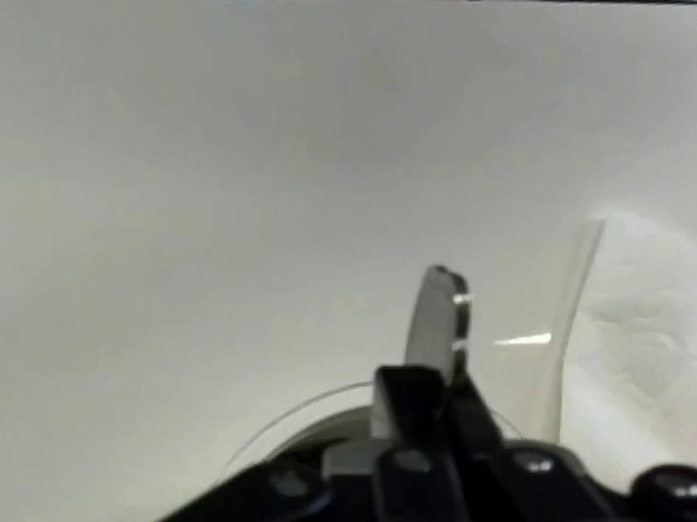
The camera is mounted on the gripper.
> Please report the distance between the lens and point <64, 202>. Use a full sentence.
The z-distance from the camera to point <64, 202> is 29.1 cm.
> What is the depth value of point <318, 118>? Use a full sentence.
The distance between the camera and point <318, 118> comes out to 34.1 cm.
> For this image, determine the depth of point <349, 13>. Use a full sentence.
The z-distance from the camera to point <349, 13> is 35.3 cm.
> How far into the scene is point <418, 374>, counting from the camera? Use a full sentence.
The camera depth at point <418, 374> is 16.2 cm.
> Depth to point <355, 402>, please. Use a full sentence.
Point <355, 402> sits 33.4 cm from the camera.
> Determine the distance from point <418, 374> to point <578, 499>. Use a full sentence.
The real-world distance between point <418, 374> and point <578, 499> is approximately 4.8 cm.
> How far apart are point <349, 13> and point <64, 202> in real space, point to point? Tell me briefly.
Straight-line distance, point <349, 13> to point <64, 202>: 13.7 cm.
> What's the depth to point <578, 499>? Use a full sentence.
Seen from the camera, point <578, 499> lies at a depth of 12.0 cm.
